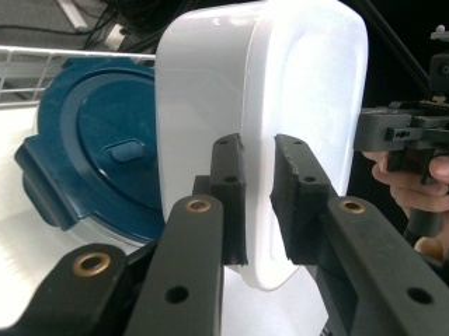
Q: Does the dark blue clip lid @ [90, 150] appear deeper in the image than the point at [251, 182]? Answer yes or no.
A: Yes
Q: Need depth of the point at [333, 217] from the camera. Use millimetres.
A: About 70 millimetres.
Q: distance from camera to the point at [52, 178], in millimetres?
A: I'd estimate 152 millimetres.
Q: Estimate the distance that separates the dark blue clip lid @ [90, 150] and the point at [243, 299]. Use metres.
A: Straight line: 0.434 metres.
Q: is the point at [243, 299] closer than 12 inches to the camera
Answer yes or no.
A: No
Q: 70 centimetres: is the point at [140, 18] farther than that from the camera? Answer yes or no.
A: Yes
